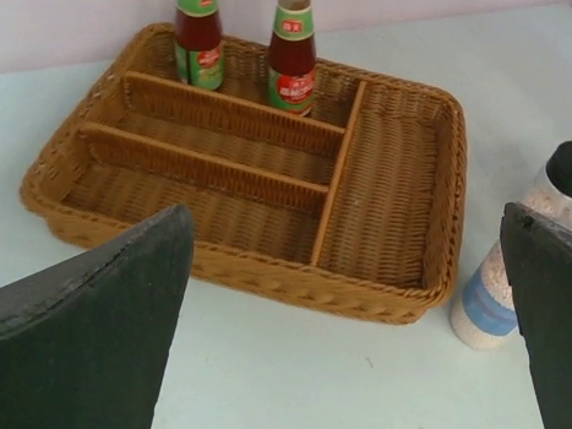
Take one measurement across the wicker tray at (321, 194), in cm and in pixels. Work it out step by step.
True size ~ 39.9 cm
Opposite edges: (65, 121), (461, 220)
Size in pixels = sqrt((461 - 65)**2 + (220 - 121)**2) = 408 px
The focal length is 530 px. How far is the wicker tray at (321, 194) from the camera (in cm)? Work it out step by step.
Depth = focal length * true size / size in pixels = 530 * 39.9 / 408 = 51.8 cm
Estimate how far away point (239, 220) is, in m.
0.54
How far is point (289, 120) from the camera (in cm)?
57.5
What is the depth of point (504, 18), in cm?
89.2
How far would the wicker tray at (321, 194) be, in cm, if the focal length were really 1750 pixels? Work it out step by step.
Depth = focal length * true size / size in pixels = 1750 * 39.9 / 408 = 171.1 cm
